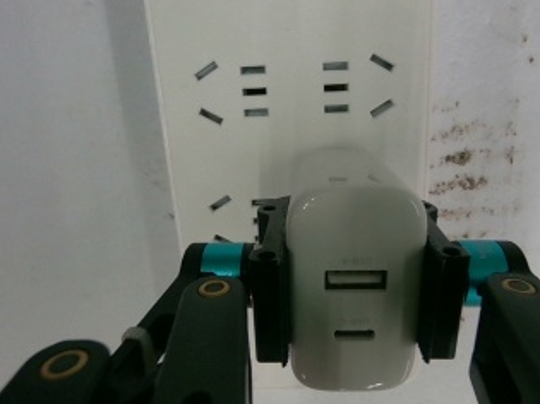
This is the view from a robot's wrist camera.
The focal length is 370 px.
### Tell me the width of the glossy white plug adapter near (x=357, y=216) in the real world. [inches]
1.1in

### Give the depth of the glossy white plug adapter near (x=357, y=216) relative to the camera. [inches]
3.2in

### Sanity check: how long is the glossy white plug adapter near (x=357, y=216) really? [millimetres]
69mm

